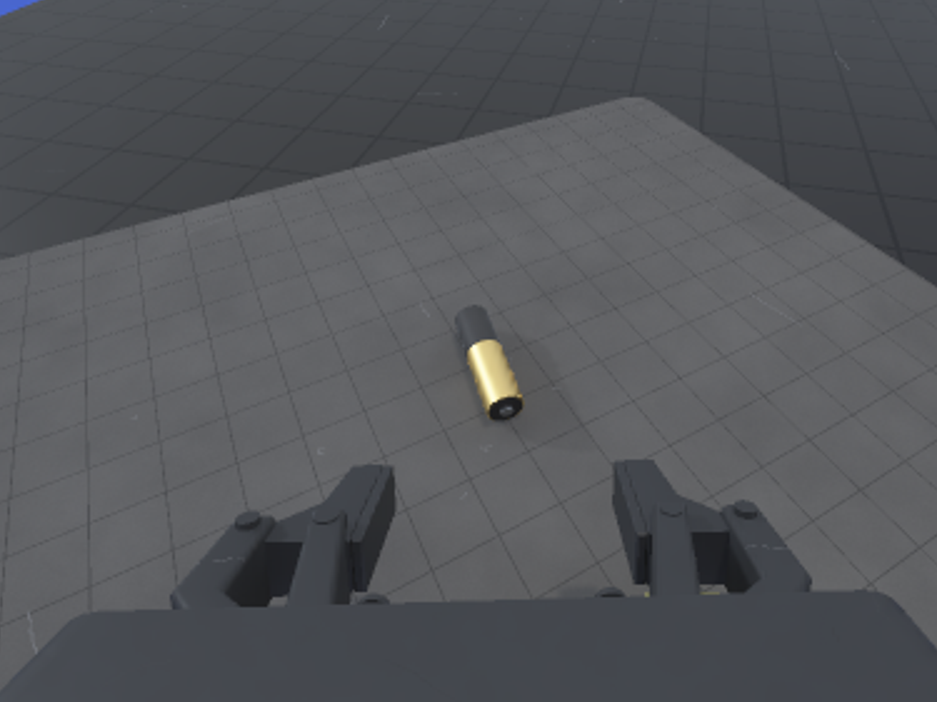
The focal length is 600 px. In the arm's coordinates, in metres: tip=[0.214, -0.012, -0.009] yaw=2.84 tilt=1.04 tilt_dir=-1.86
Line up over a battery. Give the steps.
Battery: pixel (488, 363)
Where the gripper would land, going straight down: (512, 575)
Offset right in the image ≈ -0.009 m
Offset up in the image ≈ 0.073 m
Image right, in the arm's axes = (cos(yaw), sin(yaw)) = (cos(2.84), sin(2.84)) = (-0.955, 0.297)
Image up, in the arm's axes = (-sin(yaw), cos(yaw)) = (-0.297, -0.955)
Move = offset right × image right + offset up × image up = -0.009 × (-0.955, 0.297) + 0.073 × (-0.297, -0.955) = (-0.013, -0.072) m
New position = tip + move = (0.214, -0.012) + (-0.013, -0.072) = (0.201, -0.084) m
Distance to move = √((-0.013)² + (-0.072)²) = 0.073 m
Lined up before moving (within 0.02 m)? 0.073 ≥ 0.02, so no
